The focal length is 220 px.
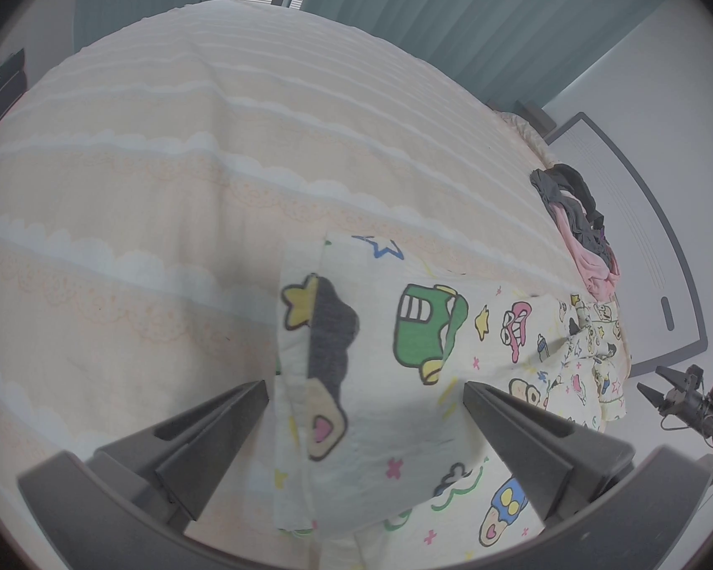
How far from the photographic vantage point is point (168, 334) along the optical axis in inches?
2.57

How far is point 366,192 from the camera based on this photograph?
13.6cm

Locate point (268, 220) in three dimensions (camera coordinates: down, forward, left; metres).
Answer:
(-0.032, 0.100, 0.043)

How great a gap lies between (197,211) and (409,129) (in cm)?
23.3

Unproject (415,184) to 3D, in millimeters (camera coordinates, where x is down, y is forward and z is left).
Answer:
(-84, 165, -48)

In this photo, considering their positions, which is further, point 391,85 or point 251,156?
point 391,85

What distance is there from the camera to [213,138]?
10.2cm

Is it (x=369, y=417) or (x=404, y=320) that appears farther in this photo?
(x=404, y=320)

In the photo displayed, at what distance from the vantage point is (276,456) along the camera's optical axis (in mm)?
65

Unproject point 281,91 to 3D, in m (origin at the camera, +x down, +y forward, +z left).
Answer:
(-0.174, 0.148, 0.070)

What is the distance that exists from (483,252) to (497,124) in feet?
2.822

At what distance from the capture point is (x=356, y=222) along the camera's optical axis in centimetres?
12.2

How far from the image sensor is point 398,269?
0.303 ft

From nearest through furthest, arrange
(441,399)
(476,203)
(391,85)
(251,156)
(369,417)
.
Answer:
1. (369,417)
2. (441,399)
3. (251,156)
4. (476,203)
5. (391,85)

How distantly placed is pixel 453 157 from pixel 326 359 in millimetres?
280

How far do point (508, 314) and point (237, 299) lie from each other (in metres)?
0.175

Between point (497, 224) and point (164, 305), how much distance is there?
0.284 metres

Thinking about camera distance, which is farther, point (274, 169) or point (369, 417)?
point (274, 169)

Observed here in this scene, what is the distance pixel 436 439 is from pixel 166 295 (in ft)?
0.393

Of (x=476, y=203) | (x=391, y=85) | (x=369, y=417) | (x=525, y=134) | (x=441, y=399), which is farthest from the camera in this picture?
(x=525, y=134)

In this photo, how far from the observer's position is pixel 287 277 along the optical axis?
0.076 meters

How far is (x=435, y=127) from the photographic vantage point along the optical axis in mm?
256

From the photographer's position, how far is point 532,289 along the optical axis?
194 mm
